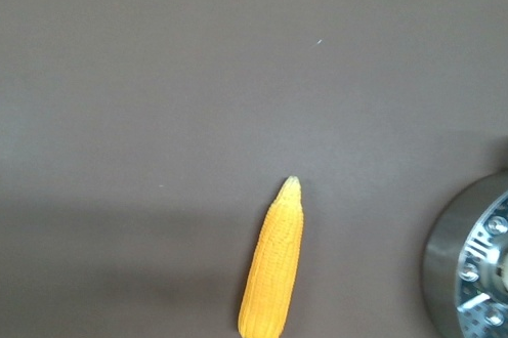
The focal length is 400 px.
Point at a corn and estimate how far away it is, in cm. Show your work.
Location: (273, 268)
Edge pixels: (250, 266), (296, 276)
Span in the image = sqrt((296 - 250)^2 + (276 - 266)^2) = 47 px
Physical span ≈ 4.8 cm
Depth = focal length * physical span / span in the image = 400 * 4.8 / 47 = 40.9 cm
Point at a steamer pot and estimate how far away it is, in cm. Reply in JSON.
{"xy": [446, 268], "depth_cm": 38.4}
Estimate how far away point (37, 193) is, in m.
0.43
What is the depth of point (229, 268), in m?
0.44
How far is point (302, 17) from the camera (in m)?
0.41
